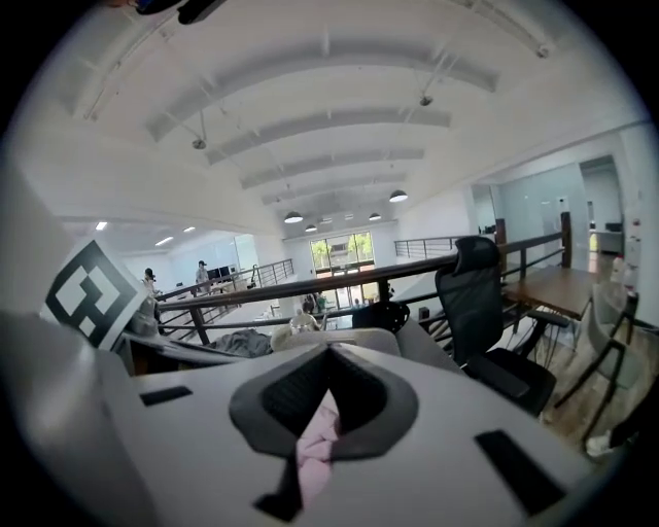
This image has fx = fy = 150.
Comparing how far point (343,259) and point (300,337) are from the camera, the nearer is point (300,337).
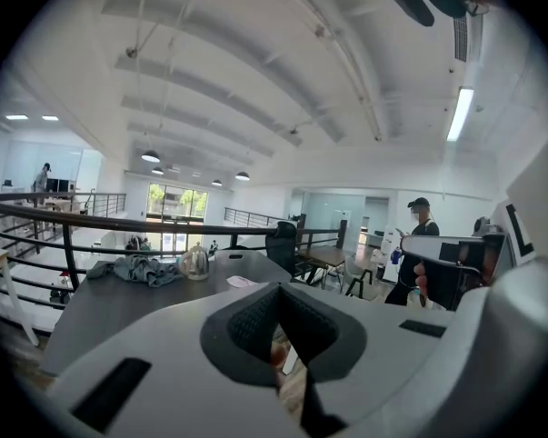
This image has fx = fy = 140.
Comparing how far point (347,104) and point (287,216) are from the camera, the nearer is point (347,104).
